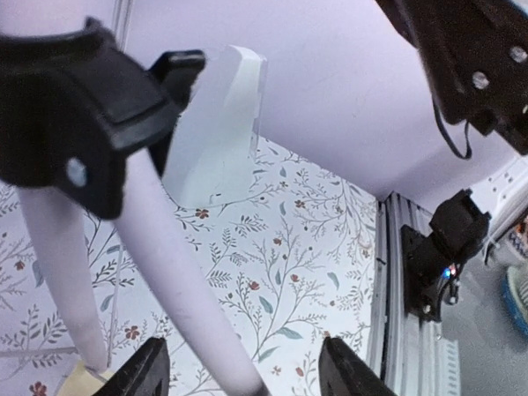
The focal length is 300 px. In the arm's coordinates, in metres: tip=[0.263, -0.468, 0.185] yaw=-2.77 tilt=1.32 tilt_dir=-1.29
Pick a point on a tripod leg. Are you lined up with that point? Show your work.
Tripod leg: at (152, 238)
Going straight down, the gripper lands: below the image
Gap right in the image ~ -0.035 m
Gap up in the image ~ 0.001 m
Image right, in the arm's axes = (cos(yaw), sin(yaw)) = (cos(-2.77), sin(-2.77)) = (-0.932, -0.363)
Image up, in the arm's axes = (-sin(yaw), cos(yaw)) = (0.363, -0.932)
Move = gap right * image right + gap up * image up = -0.035 * (-0.932, -0.363) + 0.001 * (0.363, -0.932) = (0.033, 0.012) m
Target = tip + move = (0.263, -0.468) + (0.033, 0.012) = (0.296, -0.456) m
Distance to move = sqrt(0.033**2 + 0.012**2) = 0.035 m
Lined up (within 0.02 m)? 0.035 >= 0.02, so no
